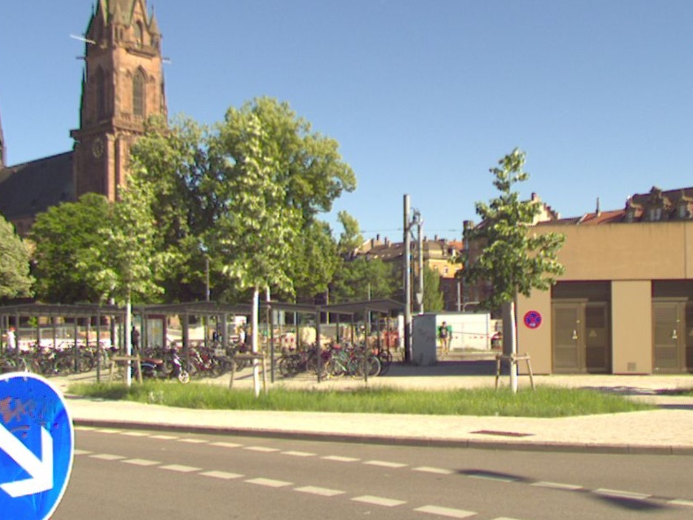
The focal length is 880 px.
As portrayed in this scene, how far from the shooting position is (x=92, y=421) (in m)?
14.7

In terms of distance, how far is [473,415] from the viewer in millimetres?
15901

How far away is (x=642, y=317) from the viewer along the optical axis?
1058 inches

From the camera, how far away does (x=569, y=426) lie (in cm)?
1381

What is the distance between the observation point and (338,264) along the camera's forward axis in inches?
3021

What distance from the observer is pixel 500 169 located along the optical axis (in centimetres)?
2073

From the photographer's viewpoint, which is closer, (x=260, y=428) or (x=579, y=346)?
(x=260, y=428)

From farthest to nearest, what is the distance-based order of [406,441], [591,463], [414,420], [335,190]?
[335,190] > [414,420] > [406,441] > [591,463]

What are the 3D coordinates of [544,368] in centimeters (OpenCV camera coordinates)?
(610, 326, 2706)

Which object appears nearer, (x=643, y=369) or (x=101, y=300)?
(x=101, y=300)

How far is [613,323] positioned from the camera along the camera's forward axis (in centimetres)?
2693

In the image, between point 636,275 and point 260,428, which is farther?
point 636,275

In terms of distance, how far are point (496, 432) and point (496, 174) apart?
9.23 meters

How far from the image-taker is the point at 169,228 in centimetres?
7470

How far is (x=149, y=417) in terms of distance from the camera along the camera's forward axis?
50.8ft

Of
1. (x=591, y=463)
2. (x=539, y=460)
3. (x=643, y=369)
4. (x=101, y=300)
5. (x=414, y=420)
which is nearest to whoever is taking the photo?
(x=591, y=463)

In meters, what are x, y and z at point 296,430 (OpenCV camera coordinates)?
(-0.75, 2.46, 13.01)

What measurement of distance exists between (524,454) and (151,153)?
6804 cm

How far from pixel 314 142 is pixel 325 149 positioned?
196 inches

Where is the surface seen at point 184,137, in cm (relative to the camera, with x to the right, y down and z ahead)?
(-1408, -1028, 7764)

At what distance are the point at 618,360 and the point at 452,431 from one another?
15461 millimetres

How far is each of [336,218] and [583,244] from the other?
161 ft

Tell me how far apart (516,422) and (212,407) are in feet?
19.9
